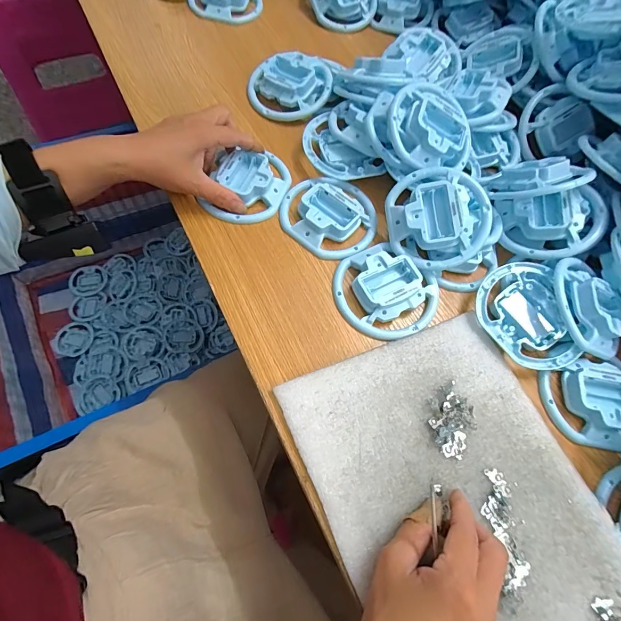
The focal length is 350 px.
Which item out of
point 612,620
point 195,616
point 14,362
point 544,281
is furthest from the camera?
point 14,362

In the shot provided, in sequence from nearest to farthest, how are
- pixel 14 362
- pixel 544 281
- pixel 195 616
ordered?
pixel 195 616 → pixel 544 281 → pixel 14 362

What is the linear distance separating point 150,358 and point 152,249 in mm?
359

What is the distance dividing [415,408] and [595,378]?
17.4 centimetres

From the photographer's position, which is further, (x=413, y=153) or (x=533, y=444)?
(x=413, y=153)

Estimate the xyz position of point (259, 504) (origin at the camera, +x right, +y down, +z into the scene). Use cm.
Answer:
(-6.4, 24.3, 44.0)

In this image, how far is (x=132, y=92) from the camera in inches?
17.16

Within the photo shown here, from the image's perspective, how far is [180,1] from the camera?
506mm

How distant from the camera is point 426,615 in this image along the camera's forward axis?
204 millimetres

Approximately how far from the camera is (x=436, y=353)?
327 millimetres

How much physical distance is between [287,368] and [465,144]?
0.304 metres

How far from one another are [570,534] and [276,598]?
0.308m

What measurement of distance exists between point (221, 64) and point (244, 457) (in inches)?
20.34

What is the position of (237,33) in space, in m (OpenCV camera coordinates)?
(-0.103, -0.392, 0.496)

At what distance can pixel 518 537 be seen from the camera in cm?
27.5

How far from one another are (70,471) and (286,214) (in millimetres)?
341

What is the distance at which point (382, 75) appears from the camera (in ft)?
1.255

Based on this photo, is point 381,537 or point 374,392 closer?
point 381,537

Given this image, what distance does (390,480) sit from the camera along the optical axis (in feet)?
0.923

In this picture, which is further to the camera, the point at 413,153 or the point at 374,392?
the point at 413,153

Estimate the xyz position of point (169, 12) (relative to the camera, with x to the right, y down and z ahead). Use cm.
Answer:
(-20.4, -42.9, 50.6)

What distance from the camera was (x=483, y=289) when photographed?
1.131 ft

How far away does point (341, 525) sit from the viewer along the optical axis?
266mm
